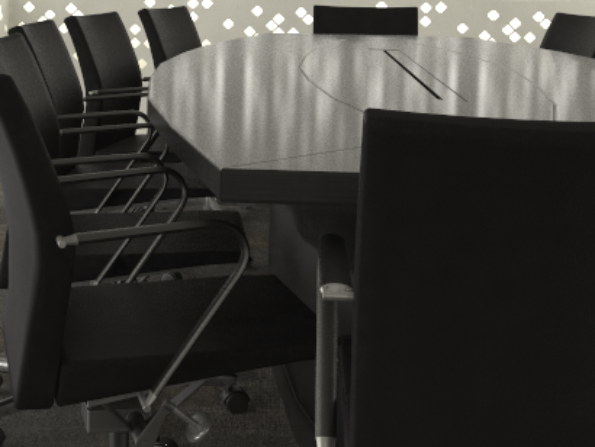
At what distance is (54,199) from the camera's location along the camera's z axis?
5.44 feet

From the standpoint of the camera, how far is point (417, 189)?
133 cm

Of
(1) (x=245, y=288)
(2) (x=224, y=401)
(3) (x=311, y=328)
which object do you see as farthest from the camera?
(2) (x=224, y=401)

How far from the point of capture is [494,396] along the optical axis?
140 centimetres

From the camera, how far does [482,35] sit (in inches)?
265

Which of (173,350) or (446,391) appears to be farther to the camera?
(173,350)

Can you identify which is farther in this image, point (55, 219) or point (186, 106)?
point (186, 106)

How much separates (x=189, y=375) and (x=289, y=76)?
127 centimetres

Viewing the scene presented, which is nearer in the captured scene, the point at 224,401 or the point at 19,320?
the point at 19,320

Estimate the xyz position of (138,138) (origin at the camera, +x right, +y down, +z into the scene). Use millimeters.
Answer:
(-480, -256, 3864)

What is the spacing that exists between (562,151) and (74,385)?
2.48ft

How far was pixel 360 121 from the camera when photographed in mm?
2067

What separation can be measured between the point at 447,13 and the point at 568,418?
17.6ft

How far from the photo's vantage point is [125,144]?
3734 mm

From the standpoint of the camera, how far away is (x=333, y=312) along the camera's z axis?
5.42ft

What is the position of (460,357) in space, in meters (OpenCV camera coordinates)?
(0.17, 0.14, 1.40)

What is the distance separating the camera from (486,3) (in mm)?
6561

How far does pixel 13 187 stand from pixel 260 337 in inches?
15.8

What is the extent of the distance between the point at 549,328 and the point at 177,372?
1.86 ft

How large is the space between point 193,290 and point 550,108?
2.47 feet

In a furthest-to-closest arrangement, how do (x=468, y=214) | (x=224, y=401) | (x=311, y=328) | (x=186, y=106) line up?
(x=224, y=401)
(x=186, y=106)
(x=311, y=328)
(x=468, y=214)

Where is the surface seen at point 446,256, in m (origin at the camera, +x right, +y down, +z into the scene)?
(0.15, 0.03, 1.36)

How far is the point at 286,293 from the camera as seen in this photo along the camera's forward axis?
2048 millimetres
